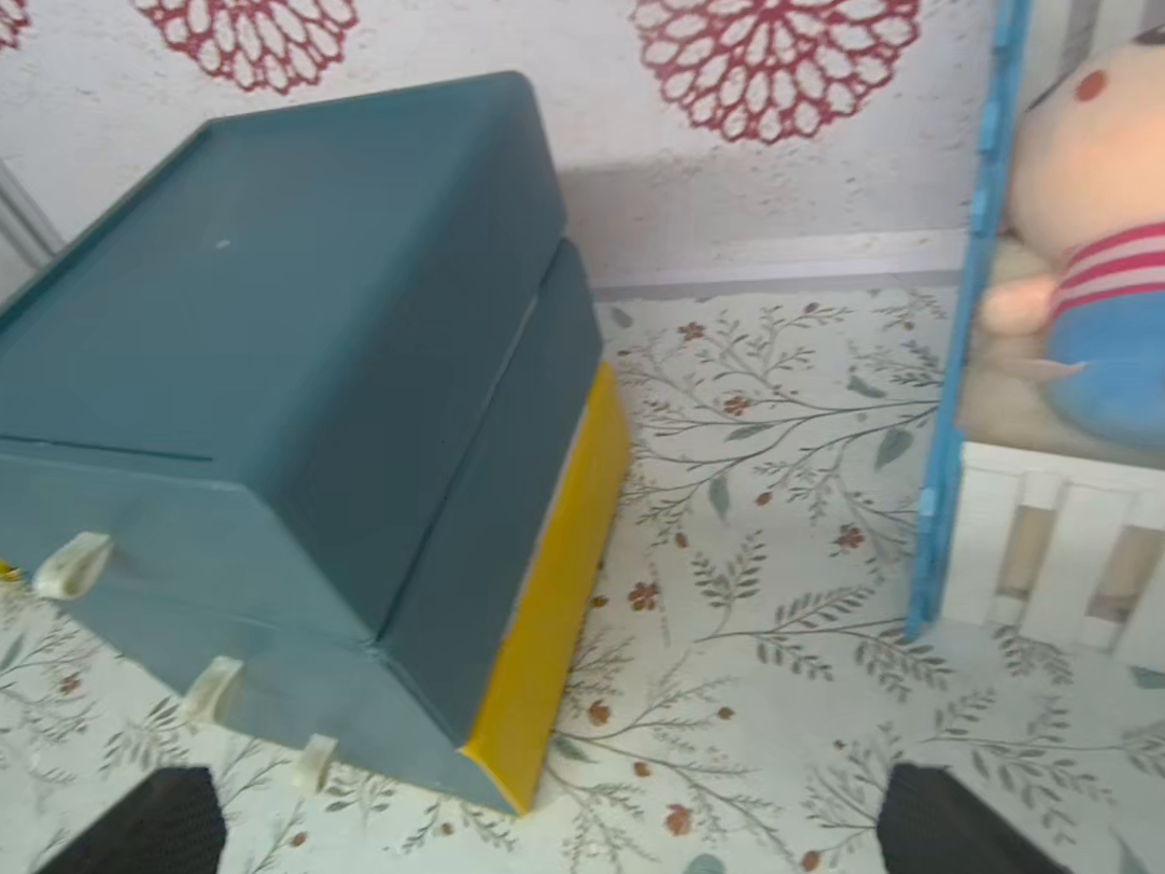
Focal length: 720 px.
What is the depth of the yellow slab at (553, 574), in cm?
32.9
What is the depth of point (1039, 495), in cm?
26.2
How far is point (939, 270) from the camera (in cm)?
47.9
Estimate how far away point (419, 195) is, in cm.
25.5
